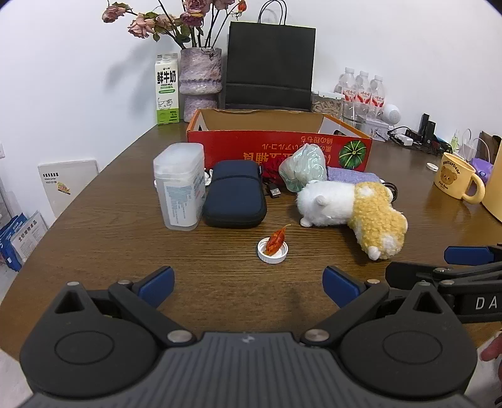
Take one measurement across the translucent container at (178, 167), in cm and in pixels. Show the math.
Actual span ≈ 9.9 cm
Opposite edges: (178, 143), (180, 230)
Span in the image = sqrt((180 - 178)^2 + (230 - 143)^2) = 87 px
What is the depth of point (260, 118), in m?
0.553
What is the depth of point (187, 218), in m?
0.249
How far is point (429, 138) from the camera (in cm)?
73.9
